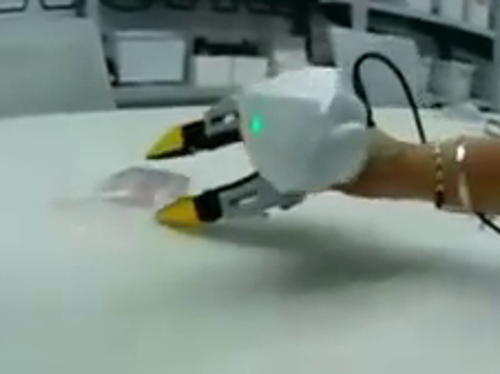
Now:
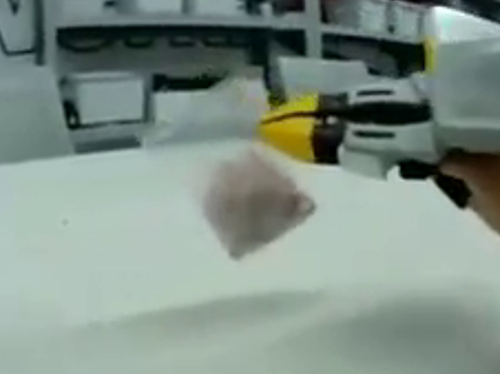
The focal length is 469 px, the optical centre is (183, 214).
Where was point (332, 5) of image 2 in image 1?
out of view
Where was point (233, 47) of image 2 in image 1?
[276, 15]
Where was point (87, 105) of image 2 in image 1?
[126, 63]
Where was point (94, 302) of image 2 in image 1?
[158, 263]
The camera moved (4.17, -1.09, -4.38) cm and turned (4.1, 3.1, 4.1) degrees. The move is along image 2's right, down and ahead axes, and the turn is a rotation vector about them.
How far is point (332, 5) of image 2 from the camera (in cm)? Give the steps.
In image 1: out of view, so can't triangulate
Depth ~ 340.6 cm
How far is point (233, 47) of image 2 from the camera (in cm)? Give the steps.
In image 1: (276, 15)
Lens distortion: too large to triangulate
Depth ~ 392.6 cm
